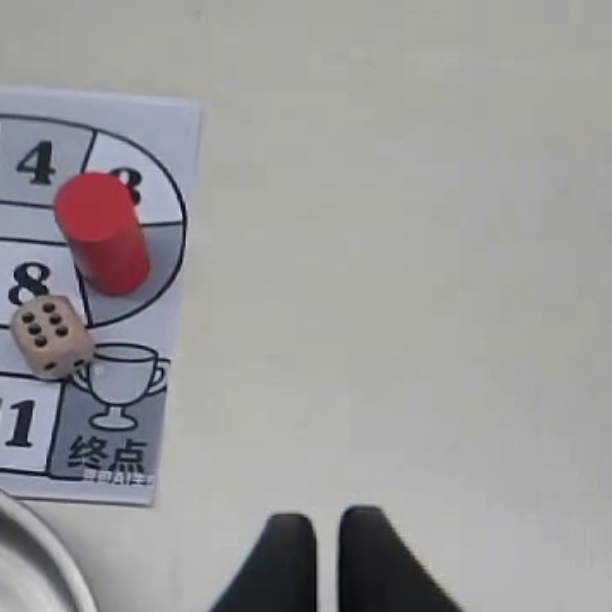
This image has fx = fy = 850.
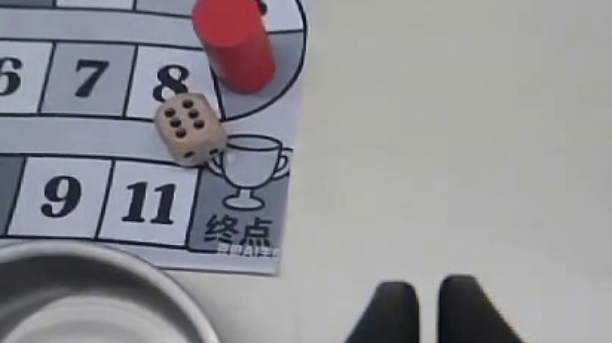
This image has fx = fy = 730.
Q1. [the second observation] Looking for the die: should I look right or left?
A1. Left.

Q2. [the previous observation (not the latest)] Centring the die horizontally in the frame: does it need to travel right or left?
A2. Right.

